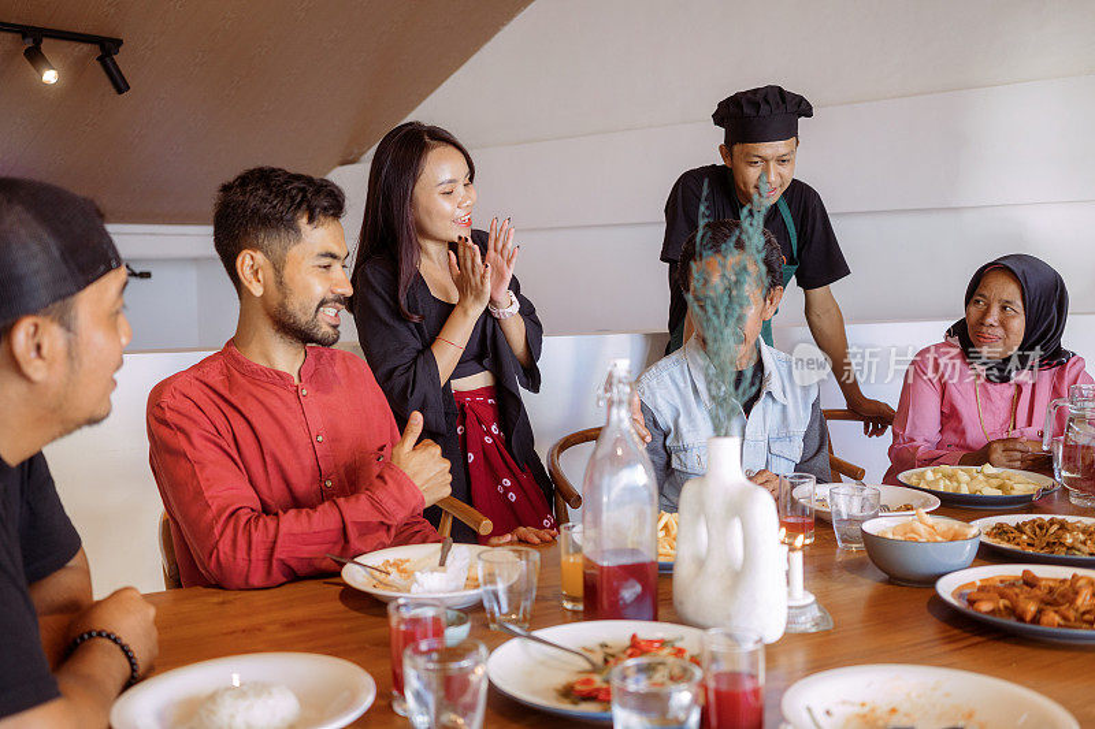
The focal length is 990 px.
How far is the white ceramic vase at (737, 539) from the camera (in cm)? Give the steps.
Edge pixels: (732, 436), (732, 630)
Real size ≈ 23.7 cm
Size in pixels = 630 − 436 = 194 px
Distance from the camera = focal length × real size ÷ size in pixels = 990 × 23.7 ÷ 194 = 120.9 cm
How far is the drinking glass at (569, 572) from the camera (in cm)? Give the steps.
Edge pixels: (569, 522), (573, 611)
Real size ≈ 12.7 cm
Size in pixels = √((573 − 569)² + (611 − 522)²) = 89 px
Distance from the camera = focal length × real size ÷ size in pixels = 990 × 12.7 ÷ 89 = 141.3 cm
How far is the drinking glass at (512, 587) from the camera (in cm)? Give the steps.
Edge pixels: (495, 546), (495, 629)
Real size ≈ 10.8 cm
Size in pixels = 629 − 546 = 83 px
Distance from the camera = focal length × real size ÷ size in pixels = 990 × 10.8 ÷ 83 = 128.8 cm
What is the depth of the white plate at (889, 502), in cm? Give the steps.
Edge pixels: (811, 505), (939, 499)
Real size ≈ 25.6 cm
Size in pixels = √((939 − 811)² + (505 − 499)²) = 128 px
Distance from the camera = focal length × real size ÷ size in pixels = 990 × 25.6 ÷ 128 = 198.0 cm
